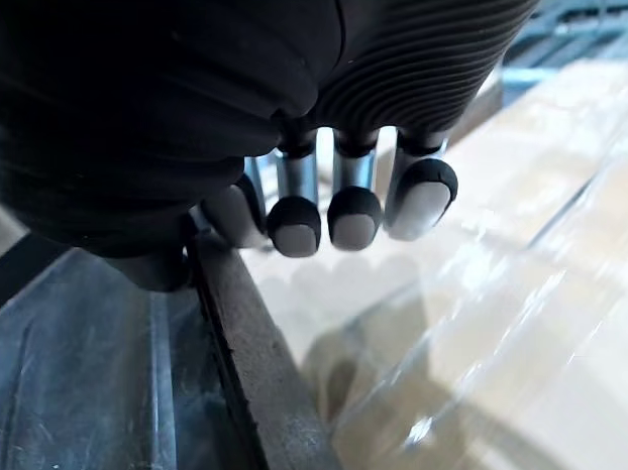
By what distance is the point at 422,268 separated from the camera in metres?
0.161

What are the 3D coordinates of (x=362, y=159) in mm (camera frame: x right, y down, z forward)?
(17, -26, 108)

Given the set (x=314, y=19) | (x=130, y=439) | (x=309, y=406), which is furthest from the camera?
(x=130, y=439)

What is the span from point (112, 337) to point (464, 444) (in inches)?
6.36

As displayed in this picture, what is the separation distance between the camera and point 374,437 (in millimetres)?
107

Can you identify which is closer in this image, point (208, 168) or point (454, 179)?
point (208, 168)

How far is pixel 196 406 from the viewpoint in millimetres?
107

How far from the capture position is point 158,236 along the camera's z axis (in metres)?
0.077

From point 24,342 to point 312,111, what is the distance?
8.43 inches

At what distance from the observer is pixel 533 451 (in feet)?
0.303

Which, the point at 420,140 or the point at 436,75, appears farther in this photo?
the point at 420,140

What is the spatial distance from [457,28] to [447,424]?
115 millimetres

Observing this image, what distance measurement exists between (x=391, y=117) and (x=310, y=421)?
3.17 inches

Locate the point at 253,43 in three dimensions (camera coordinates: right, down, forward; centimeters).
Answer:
(-0.9, -2.7, 4.5)

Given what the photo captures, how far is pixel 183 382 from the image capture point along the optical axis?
117 mm

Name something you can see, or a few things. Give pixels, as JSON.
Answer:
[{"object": "wrap", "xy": [497, 325]}]

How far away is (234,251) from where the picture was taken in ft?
0.352

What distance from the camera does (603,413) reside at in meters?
0.095
